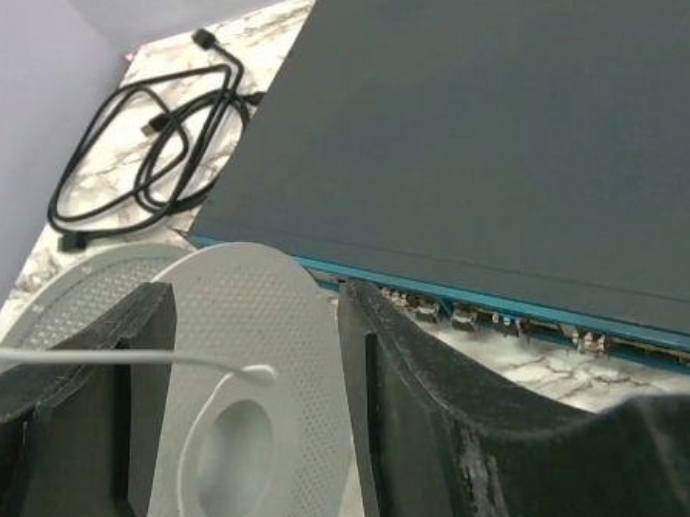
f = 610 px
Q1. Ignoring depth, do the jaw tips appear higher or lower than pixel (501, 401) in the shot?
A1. Higher.

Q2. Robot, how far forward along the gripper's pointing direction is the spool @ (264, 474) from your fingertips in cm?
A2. 1.3 cm.

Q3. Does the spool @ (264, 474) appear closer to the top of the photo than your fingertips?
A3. No.

